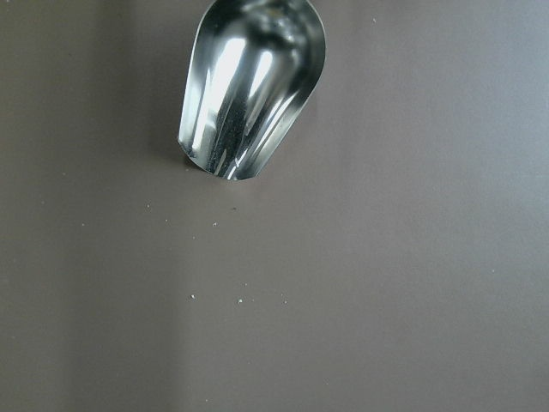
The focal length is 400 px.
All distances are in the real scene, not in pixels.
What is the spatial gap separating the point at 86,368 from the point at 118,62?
25.2cm

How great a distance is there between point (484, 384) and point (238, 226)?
0.26 meters

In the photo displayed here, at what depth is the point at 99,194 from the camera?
0.32 metres

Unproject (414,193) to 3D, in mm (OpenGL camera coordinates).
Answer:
(119, 10, -341)

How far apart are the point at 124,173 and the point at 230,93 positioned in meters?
0.11

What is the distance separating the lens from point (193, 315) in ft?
1.08

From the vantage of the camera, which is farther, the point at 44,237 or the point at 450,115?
the point at 450,115

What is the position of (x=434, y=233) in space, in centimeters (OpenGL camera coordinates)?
(13.7, -2.4, -34.2)

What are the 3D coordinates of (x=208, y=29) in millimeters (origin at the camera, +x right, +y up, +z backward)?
(-49, 128, -290)

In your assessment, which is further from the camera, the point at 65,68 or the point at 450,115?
the point at 450,115

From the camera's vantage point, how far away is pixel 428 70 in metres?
0.34

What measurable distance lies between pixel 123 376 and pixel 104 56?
10.34 inches

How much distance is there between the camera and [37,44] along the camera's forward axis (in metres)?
0.32

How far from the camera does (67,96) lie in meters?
0.32

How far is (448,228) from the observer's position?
0.34 metres

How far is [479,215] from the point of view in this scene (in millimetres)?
345

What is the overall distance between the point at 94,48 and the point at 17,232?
0.16 meters

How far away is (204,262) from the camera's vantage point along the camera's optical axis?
0.33 m

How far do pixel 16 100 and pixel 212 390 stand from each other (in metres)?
0.29

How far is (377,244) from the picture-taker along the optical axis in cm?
33.9
